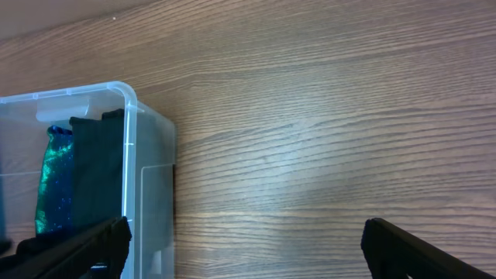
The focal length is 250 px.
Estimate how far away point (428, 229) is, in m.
0.32
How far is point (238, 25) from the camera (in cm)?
41.3
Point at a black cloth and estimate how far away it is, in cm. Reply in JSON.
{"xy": [98, 134], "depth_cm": 34.6}
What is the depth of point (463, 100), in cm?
32.7
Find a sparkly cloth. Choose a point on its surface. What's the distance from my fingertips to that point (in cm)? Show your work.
Where the fingertips would meet: pixel (245, 230), depth ≈ 9.5 cm
Sparkly cloth: pixel (52, 219), depth ≈ 38.5 cm
Ahead = object depth − fingertip depth = 38.5 − 9.5 = 29.0 cm
Right of the fingertips ≈ -29.9 cm
Down from the fingertips ≈ 9.1 cm
Straight-line distance = √(ahead² + right² + down²) = √(29.0² + (-29.9)² + 9.1²) = 42.6 cm
